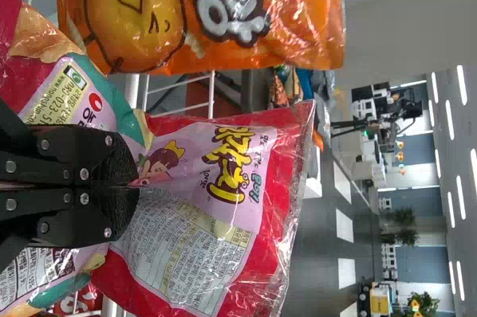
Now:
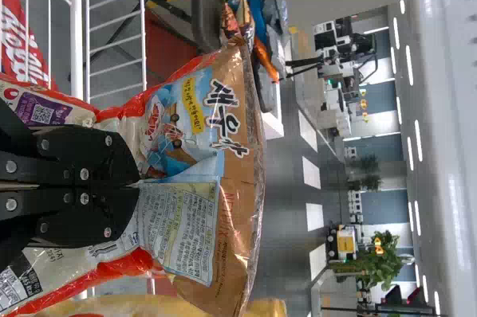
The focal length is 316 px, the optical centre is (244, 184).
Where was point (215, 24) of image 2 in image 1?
[265, 98]
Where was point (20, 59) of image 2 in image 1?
hidden
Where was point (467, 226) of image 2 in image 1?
out of view
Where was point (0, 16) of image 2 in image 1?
hidden
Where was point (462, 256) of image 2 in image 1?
out of view
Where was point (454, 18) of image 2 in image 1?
out of view
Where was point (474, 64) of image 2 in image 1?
out of view
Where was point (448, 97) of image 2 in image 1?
out of view
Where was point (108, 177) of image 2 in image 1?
on the gripper
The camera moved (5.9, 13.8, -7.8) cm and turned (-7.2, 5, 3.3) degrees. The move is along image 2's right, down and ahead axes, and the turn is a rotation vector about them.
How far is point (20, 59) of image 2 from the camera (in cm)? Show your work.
Same point in image 1: hidden, so can't triangulate
Depth ≈ 31.0 cm
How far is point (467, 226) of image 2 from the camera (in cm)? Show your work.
Same point in image 1: out of view, so can't triangulate
Depth ≈ 20.3 cm
